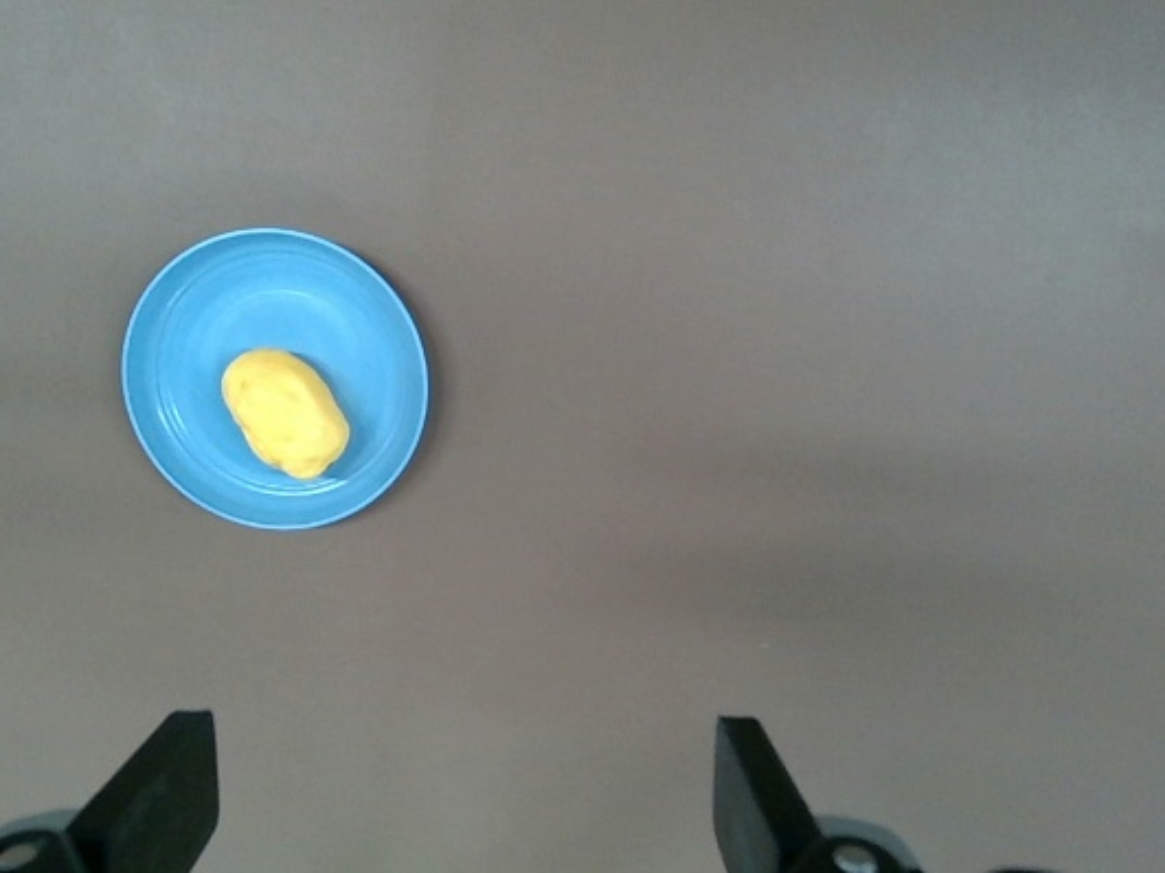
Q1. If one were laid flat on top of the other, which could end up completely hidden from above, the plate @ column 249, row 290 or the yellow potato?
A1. The yellow potato

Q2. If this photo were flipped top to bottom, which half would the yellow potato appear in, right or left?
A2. Left

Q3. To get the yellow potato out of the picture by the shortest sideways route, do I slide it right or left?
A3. Left

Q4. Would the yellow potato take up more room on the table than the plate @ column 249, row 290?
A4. No

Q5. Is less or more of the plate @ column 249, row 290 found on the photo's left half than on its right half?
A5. More

